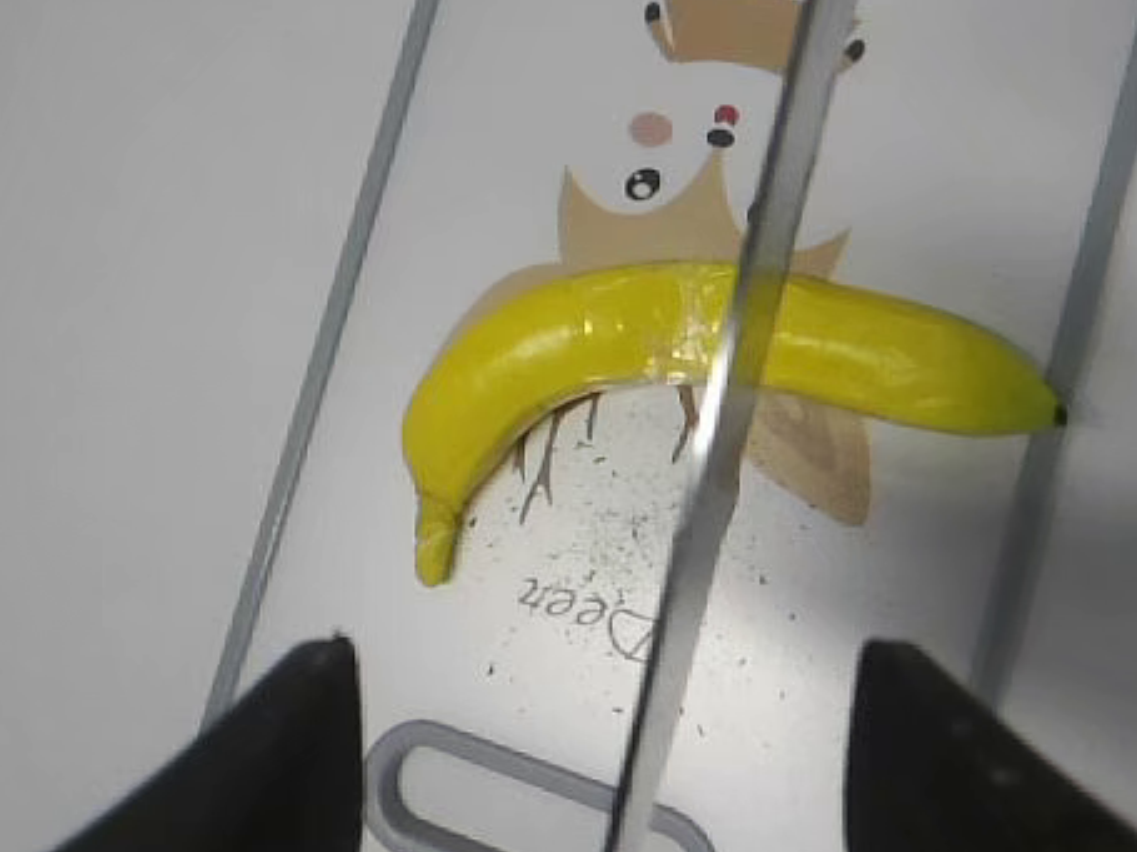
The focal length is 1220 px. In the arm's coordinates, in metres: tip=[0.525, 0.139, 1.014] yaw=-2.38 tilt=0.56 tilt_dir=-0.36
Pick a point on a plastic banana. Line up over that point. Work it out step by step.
Plastic banana: pixel (863, 351)
Spot straight below the gripper: (804, 639)
Offset right in the picture ≈ 0.019 m
Offset up in the picture ≈ 0.076 m
Picture right, in the arm's axes = (cos(yaw), sin(yaw)) = (cos(-2.38), sin(-2.38)) = (-0.724, -0.690)
Picture up, in the arm's axes = (-sin(yaw), cos(yaw)) = (0.690, -0.724)
Move = offset right × picture right + offset up × picture up = 0.019 × (-0.724, -0.690) + 0.076 × (0.690, -0.724) = (0.039, -0.068) m
Goal = tip + move = (0.525, 0.139) + (0.039, -0.068) = (0.564, 0.071) m
Distance to move = √(0.039² + (-0.068)²) = 0.078 m
Lined up before moving (within 0.02 m)? 0.078 ≥ 0.02, so no
